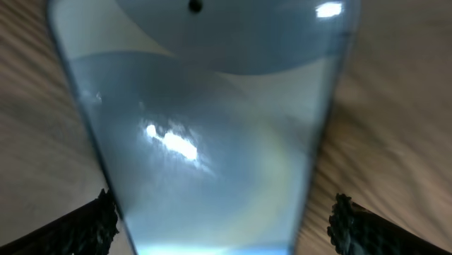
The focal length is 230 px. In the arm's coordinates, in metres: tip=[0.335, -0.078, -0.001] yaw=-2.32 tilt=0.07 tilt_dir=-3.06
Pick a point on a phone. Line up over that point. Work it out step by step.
Phone: pixel (201, 77)
Spot straight below the gripper: (223, 201)
Gap right in the picture ≈ -0.007 m
Gap up in the picture ≈ 0.055 m
Picture right, in the arm's axes = (cos(yaw), sin(yaw)) = (cos(-2.32), sin(-2.32)) = (-0.681, -0.732)
Picture up, in the arm's axes = (-sin(yaw), cos(yaw)) = (0.732, -0.681)
Move = gap right * picture right + gap up * picture up = -0.007 * (-0.681, -0.732) + 0.055 * (0.732, -0.681) = (0.045, -0.032) m
Goal = tip + move = (0.335, -0.078) + (0.045, -0.032) = (0.380, -0.110) m
Distance to move = sqrt(0.045^2 + (-0.032)^2) = 0.055 m
Lined up to begin with (within 0.02 m)? 0.055 >= 0.02, so no
